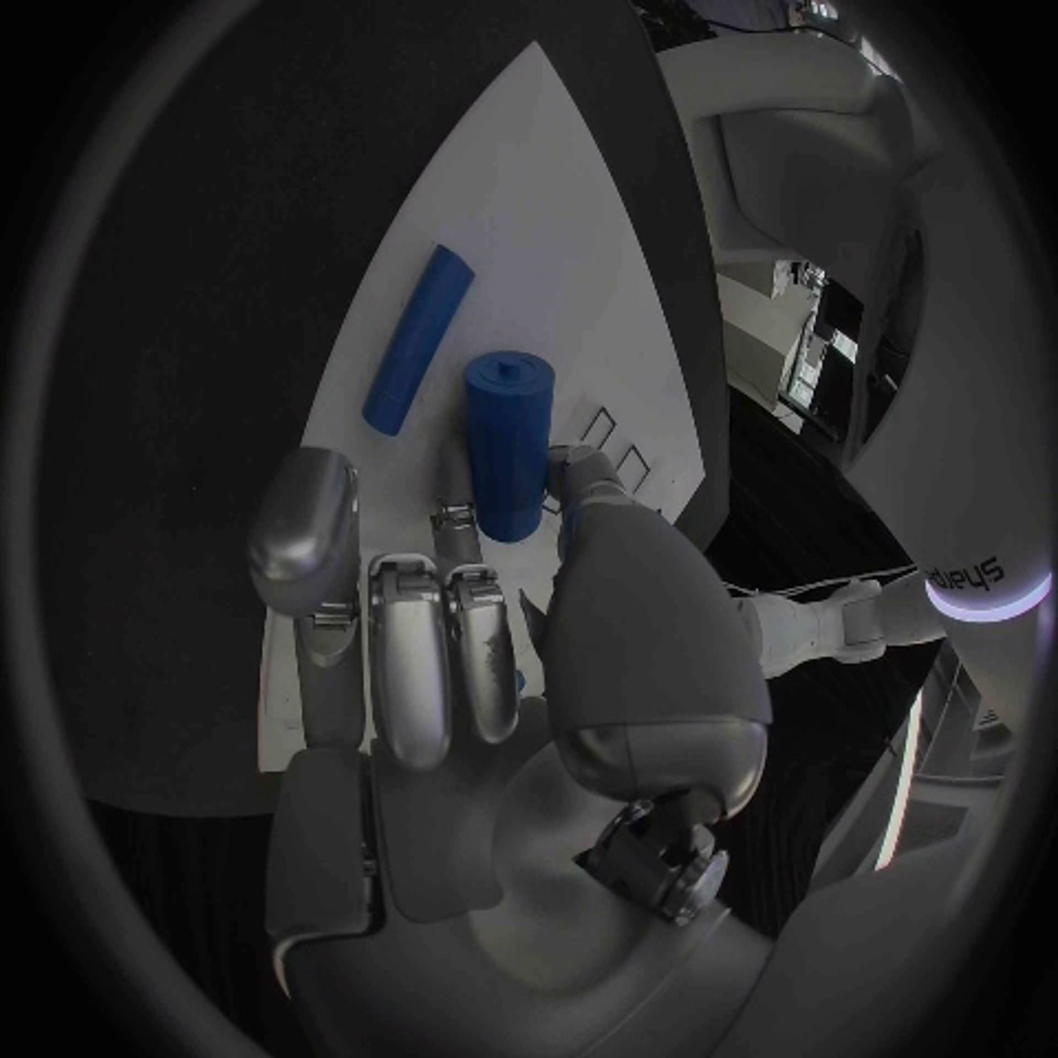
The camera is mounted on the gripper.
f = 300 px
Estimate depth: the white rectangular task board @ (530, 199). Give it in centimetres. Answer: 8.2
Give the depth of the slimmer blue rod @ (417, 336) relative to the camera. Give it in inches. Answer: 3.0
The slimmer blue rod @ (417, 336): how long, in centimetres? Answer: 5.0
